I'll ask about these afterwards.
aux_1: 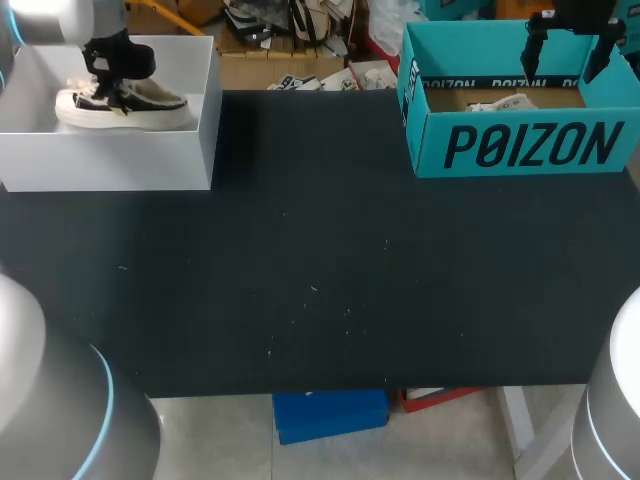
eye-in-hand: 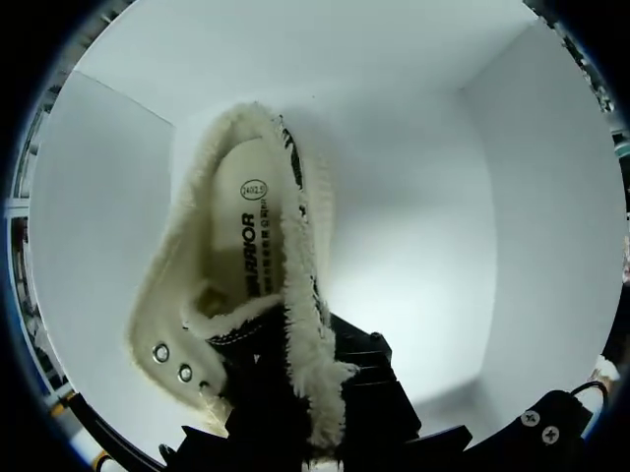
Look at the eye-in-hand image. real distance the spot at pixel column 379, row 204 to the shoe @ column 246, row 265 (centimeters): 9.7
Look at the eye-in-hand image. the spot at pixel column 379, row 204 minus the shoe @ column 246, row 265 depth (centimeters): 3.9
